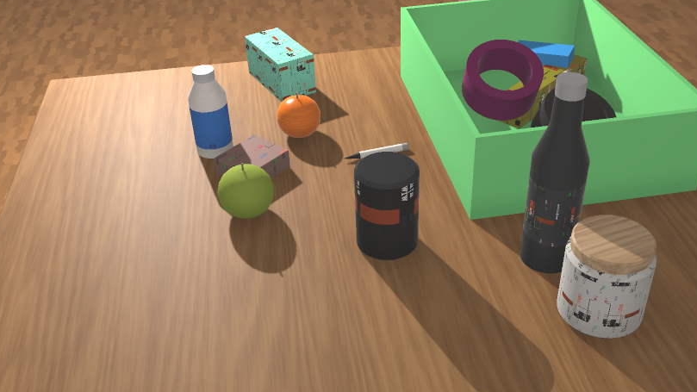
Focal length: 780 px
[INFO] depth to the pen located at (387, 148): 1102mm
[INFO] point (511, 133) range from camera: 914mm
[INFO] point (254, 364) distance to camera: 796mm
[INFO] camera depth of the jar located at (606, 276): 760mm
